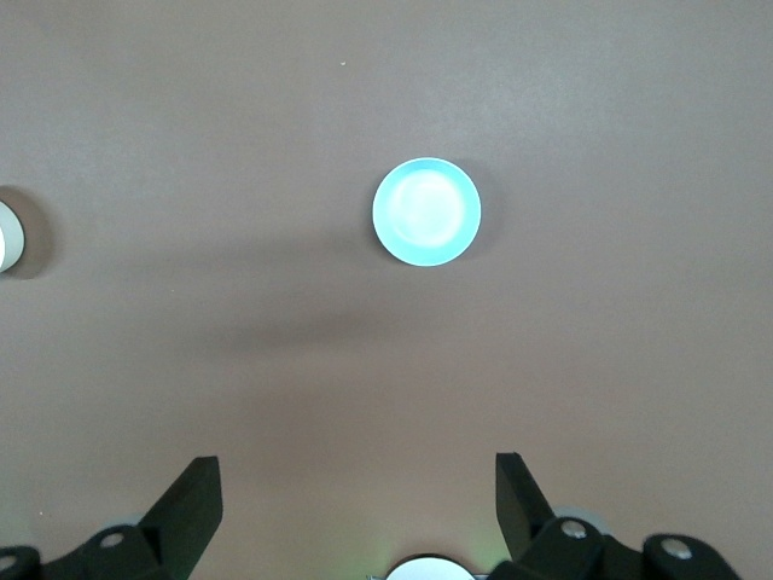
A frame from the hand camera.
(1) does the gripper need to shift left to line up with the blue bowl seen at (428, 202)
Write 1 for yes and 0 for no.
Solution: 0
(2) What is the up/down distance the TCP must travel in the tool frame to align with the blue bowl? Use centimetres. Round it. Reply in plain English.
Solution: Around 12 cm up, I think.
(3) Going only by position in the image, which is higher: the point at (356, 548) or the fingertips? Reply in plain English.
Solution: The fingertips are higher in the image.
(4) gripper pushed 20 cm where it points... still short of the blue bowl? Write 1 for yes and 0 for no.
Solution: 1
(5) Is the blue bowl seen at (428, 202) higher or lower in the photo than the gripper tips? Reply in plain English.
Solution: In the photo, the blue bowl seen at (428, 202) appears higher than the gripper tips.
